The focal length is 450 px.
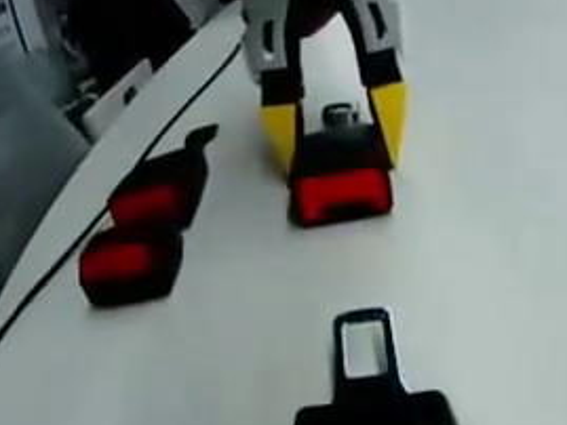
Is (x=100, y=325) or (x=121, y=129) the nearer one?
(x=100, y=325)

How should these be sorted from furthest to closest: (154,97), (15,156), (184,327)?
(154,97), (15,156), (184,327)

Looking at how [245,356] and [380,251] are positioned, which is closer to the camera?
[245,356]

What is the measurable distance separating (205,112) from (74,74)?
1.648 m

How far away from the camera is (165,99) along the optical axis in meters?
0.533

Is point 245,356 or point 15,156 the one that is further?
point 15,156

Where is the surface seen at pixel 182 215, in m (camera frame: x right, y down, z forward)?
(-0.059, 0.001, 0.255)

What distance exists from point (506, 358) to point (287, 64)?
19.8 centimetres

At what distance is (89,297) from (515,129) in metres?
0.287

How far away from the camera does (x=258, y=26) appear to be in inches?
10.02

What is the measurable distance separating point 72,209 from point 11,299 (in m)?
0.101

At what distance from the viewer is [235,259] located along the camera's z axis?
0.229m

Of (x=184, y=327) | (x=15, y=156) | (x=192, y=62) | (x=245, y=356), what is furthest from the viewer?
(x=192, y=62)

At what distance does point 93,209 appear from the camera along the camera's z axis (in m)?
0.333

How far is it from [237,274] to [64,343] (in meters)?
0.104

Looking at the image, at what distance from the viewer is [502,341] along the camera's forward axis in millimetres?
146

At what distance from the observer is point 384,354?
0.461 feet

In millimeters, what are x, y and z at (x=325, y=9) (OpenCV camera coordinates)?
(22, -137, 276)

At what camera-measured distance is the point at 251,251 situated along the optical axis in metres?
0.232

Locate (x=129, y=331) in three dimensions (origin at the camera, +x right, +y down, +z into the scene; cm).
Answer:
(-7.8, 5.6, 20.7)

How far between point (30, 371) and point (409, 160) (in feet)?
0.835

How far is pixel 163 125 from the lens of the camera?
1.474 ft

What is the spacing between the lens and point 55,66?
180.5 centimetres
